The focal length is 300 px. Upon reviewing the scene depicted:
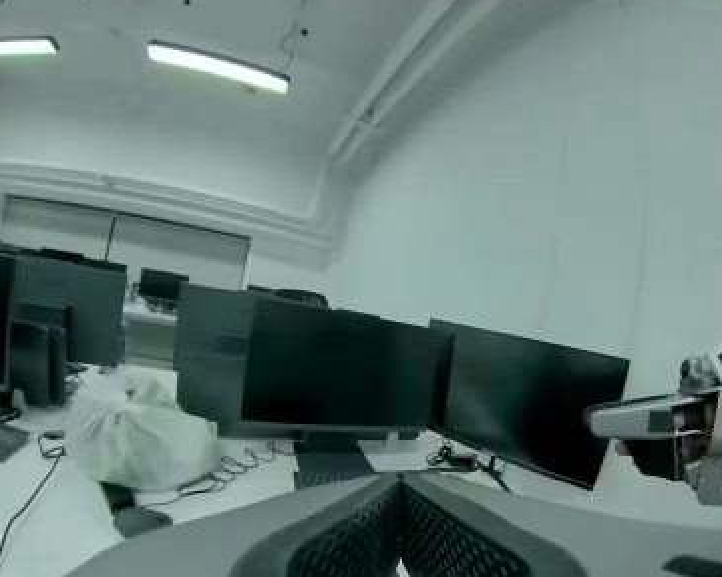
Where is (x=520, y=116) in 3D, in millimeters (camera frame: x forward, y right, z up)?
(1231, 726, 845)

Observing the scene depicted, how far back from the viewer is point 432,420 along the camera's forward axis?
2.970ft

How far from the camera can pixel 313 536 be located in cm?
6.0

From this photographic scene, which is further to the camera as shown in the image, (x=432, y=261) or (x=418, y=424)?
(x=432, y=261)

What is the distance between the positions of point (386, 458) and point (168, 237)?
12.301 ft

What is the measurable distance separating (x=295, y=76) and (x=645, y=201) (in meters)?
3.16

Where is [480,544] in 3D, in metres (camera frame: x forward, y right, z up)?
(0.055, 0.028, -0.063)

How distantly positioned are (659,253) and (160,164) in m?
4.02

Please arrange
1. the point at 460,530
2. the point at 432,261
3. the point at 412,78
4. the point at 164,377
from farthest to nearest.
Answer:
1. the point at 412,78
2. the point at 432,261
3. the point at 164,377
4. the point at 460,530

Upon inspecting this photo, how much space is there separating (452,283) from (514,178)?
58.0 cm

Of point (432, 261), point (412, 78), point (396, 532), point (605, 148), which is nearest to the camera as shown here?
point (396, 532)

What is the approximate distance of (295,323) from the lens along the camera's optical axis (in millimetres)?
744

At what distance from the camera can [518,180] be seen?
46.19 inches

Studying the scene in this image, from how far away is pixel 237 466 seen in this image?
0.67m

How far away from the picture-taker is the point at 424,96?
2.38 metres

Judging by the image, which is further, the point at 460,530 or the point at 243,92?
the point at 243,92

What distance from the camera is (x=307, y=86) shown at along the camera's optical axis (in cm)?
284.5

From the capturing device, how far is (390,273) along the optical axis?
2.19 m

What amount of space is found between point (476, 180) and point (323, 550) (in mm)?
1657

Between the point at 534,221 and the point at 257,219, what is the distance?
310.5 cm

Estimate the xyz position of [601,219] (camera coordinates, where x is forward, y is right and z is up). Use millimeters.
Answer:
(774, 749, 242)

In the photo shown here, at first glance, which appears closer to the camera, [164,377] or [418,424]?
[418,424]

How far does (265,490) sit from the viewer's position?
598 mm
